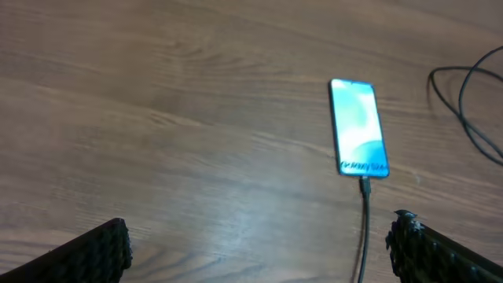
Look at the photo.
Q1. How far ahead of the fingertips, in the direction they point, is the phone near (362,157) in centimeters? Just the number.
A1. 24.2

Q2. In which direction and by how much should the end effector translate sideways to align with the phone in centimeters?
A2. right by 15.5

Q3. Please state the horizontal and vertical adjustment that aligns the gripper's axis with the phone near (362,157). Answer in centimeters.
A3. right by 15.5 / down by 10.5

